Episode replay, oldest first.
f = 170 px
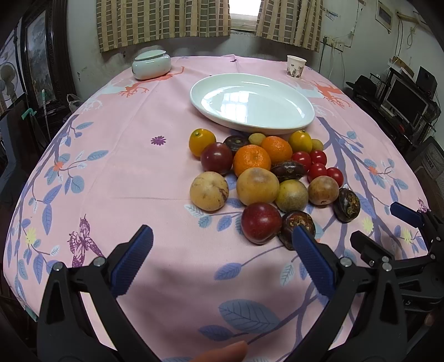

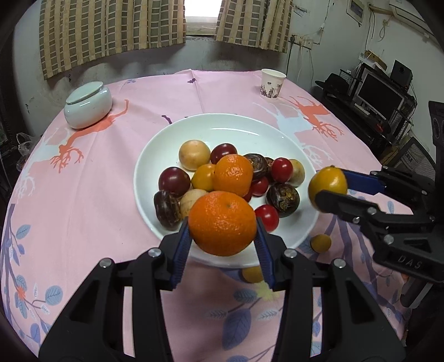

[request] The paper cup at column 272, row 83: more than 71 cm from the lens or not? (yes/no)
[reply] no
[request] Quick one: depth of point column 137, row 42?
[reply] about 54.5 cm
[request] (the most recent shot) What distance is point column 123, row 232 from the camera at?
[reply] about 17.7 cm
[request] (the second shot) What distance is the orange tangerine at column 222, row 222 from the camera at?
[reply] about 9.4 cm
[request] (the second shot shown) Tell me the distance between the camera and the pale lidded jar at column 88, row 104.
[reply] about 27.2 cm
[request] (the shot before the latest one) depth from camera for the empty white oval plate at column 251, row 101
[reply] about 34.5 cm
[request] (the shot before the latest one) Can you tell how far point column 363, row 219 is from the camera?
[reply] about 17.5 cm
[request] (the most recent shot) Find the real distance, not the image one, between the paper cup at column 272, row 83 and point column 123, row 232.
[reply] about 47.5 cm
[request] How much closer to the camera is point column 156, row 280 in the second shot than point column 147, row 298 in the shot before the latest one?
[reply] 5.3 cm
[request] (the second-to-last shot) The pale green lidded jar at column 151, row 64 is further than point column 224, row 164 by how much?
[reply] about 22.3 cm
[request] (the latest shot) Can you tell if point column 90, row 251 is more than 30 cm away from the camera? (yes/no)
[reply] no
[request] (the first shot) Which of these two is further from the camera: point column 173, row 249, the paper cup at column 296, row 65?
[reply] the paper cup at column 296, row 65
